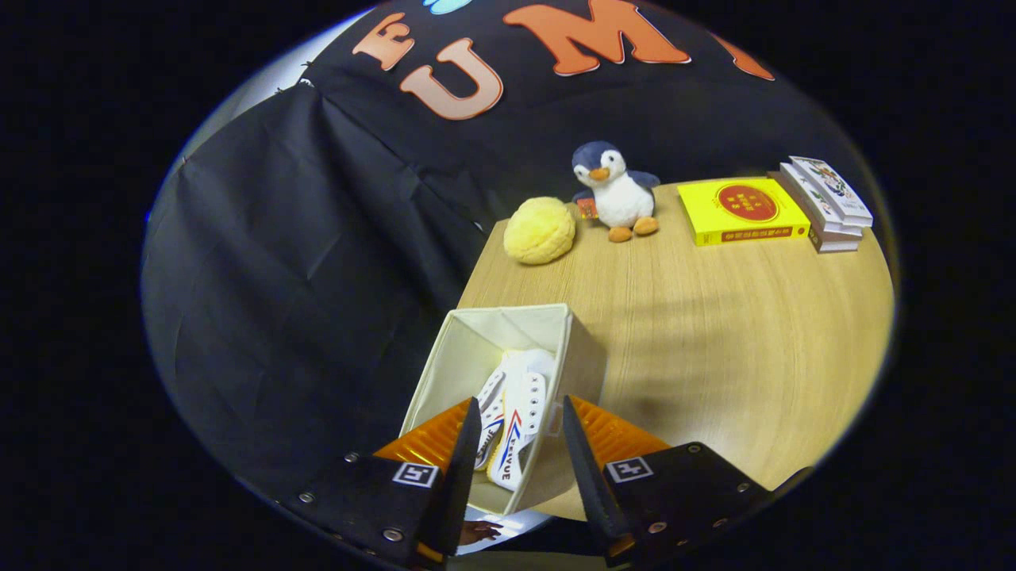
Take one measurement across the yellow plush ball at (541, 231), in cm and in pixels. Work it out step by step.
Actual span ~ 15.0 cm
Edges: (504, 231), (575, 231)
Span in the image = 575 - 504 = 71 px
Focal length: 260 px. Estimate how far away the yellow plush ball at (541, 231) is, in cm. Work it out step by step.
Distance from the camera = focal length * actual span / span in the image = 260 * 15.0 / 71 = 54.9 cm
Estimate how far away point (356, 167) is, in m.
0.74
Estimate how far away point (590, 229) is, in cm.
55.9
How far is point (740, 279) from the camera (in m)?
0.30
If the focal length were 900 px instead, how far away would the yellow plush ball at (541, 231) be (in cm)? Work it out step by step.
Distance from the camera = focal length * actual span / span in the image = 900 * 15.0 / 71 = 190.1 cm
